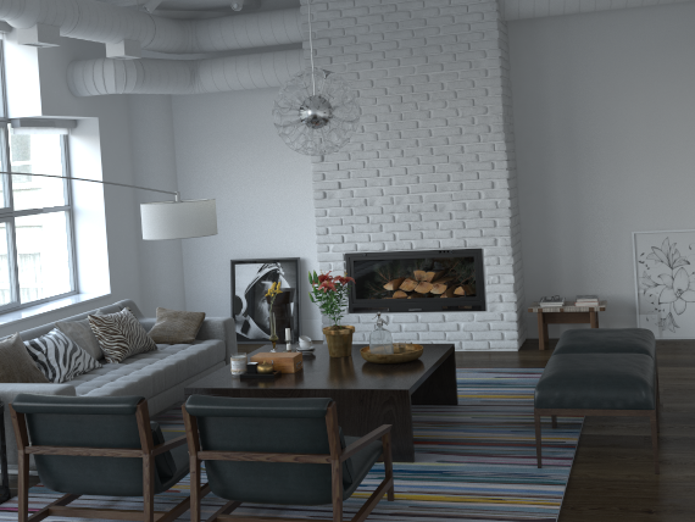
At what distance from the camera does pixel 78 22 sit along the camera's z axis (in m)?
7.68

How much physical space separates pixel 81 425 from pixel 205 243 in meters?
5.55

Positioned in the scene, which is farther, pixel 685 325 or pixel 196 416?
pixel 685 325

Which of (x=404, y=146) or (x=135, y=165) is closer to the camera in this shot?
(x=404, y=146)

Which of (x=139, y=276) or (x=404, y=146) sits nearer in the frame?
(x=404, y=146)

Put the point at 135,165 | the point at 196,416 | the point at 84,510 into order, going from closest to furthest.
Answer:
1. the point at 196,416
2. the point at 84,510
3. the point at 135,165

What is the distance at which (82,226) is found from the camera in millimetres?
9571

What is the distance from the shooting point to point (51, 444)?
4818mm

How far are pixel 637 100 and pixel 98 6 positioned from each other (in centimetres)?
444

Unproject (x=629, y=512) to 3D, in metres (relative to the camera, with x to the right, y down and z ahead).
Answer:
(1.24, 1.10, 4.98)

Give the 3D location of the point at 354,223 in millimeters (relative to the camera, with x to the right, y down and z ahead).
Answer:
(54, -317, 9189)

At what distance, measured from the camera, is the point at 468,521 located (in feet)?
16.2

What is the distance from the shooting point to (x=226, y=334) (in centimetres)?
787

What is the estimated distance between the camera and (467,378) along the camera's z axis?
26.0 feet

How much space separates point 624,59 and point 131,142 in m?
4.46

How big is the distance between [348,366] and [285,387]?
0.61 metres

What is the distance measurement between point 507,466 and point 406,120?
3.95 metres

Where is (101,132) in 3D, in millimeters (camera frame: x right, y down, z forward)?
(-2190, -1144, 9472)

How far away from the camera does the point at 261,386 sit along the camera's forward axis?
20.1 ft

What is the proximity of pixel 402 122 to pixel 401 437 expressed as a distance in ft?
12.3

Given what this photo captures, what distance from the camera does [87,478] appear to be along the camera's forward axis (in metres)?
4.82

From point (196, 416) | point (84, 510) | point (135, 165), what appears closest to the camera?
point (196, 416)

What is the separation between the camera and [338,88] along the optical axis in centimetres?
660
